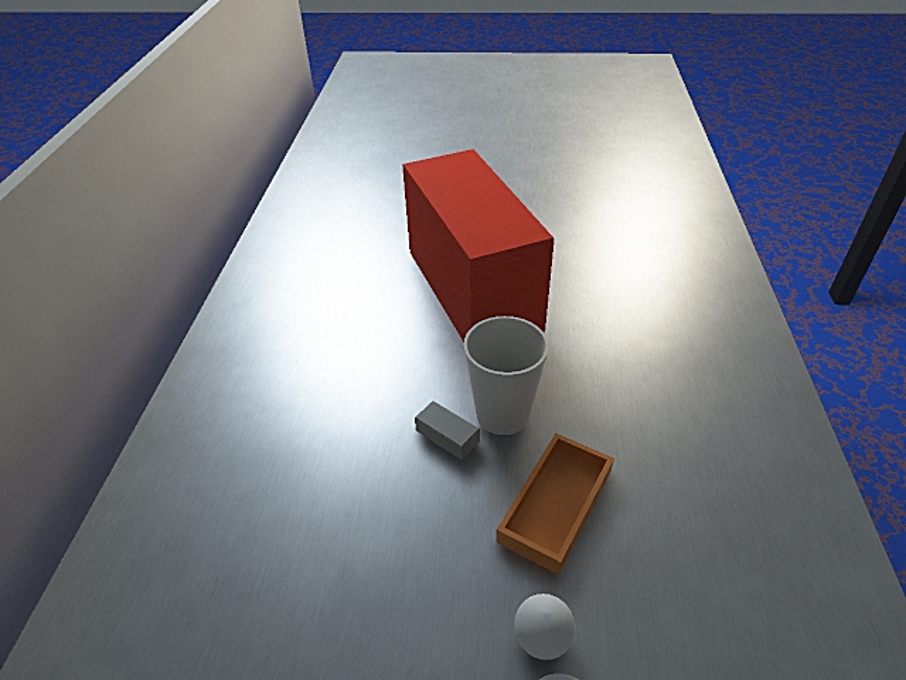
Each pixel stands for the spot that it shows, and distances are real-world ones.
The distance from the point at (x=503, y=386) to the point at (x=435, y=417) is 3.9 in.
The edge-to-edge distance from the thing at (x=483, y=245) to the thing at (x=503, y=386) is 2.4 in.
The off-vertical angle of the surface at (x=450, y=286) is 0 deg.
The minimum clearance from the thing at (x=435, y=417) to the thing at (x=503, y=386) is 0.6 in.
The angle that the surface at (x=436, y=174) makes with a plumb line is 90 deg.
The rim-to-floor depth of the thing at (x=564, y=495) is 0.7 in.
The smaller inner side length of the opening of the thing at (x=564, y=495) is 2.2 in.
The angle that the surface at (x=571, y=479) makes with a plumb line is 90 deg.
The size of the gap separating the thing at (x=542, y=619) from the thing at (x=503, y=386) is 7.6 in.
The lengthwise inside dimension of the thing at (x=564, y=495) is 4.8 in.
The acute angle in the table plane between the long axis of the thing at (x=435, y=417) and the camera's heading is 50 deg.
